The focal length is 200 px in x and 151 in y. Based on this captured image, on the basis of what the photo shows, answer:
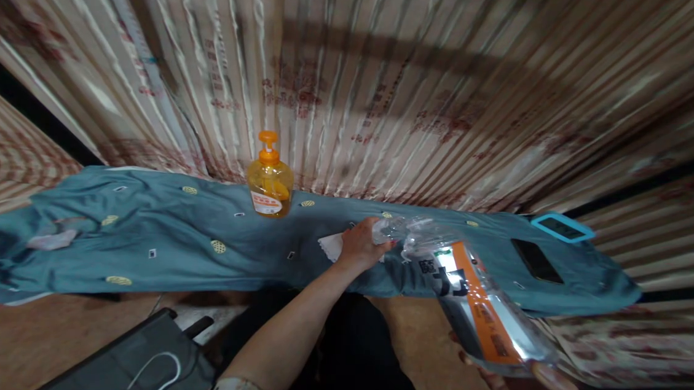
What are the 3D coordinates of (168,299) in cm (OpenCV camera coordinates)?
(-63.6, 49.2, 60.7)

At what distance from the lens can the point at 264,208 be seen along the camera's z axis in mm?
458

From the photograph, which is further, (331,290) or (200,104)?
(200,104)

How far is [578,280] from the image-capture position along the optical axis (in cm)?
58.6

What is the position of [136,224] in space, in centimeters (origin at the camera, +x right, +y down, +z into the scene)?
(-46.0, 8.4, 38.5)

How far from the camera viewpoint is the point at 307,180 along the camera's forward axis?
100.2 centimetres

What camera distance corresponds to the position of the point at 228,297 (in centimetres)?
66.7

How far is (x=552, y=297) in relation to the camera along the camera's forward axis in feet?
1.695

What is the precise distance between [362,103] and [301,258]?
0.712 metres

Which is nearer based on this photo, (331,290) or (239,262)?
(331,290)

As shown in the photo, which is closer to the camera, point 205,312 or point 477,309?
point 477,309

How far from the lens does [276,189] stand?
0.444 meters

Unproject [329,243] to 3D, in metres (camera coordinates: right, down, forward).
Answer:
(-0.044, 0.155, 0.462)

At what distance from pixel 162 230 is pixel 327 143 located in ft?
2.233

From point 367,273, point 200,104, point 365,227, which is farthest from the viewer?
point 200,104

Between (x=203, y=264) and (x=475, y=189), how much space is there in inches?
51.94

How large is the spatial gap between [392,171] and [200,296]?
103.9cm

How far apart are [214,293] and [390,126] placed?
107.8 centimetres

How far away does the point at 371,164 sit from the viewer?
936 mm

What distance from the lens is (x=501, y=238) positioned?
0.658 m

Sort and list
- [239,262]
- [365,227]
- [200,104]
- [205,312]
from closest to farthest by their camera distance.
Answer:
[365,227] → [239,262] → [205,312] → [200,104]

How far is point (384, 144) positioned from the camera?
869mm

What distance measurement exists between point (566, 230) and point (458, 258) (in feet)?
2.559
